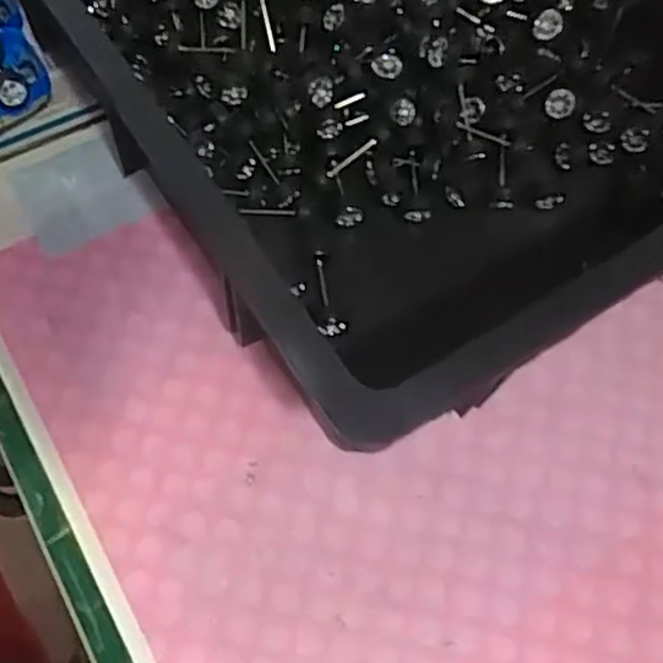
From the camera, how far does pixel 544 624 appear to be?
0.32 m

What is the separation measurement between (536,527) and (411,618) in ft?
0.24

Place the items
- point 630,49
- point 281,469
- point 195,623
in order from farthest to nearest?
point 630,49 → point 281,469 → point 195,623

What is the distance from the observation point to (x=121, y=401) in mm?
356

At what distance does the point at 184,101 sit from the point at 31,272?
0.13 metres

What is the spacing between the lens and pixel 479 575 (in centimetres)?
32.7

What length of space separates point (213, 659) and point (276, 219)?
224mm

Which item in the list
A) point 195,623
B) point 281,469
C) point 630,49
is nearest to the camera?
point 195,623

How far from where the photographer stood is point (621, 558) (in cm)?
33.7

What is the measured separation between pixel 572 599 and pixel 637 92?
27.0 centimetres

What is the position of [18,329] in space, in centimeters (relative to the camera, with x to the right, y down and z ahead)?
(-16.8, -0.1, 36.4)

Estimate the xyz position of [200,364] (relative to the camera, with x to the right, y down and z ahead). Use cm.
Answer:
(-7.0, 1.8, 36.6)

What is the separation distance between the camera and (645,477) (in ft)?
1.17

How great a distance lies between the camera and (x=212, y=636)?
0.30 meters

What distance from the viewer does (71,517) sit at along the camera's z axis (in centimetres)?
32.1

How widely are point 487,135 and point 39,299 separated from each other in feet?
0.86

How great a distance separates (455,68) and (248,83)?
114mm

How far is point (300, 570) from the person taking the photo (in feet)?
1.05

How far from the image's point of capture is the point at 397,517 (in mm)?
334

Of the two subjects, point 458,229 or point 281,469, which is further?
point 458,229

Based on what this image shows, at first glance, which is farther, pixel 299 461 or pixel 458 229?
pixel 458 229

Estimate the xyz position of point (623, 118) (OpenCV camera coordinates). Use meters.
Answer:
(0.159, -0.118, 0.413)

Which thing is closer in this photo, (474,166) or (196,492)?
(196,492)
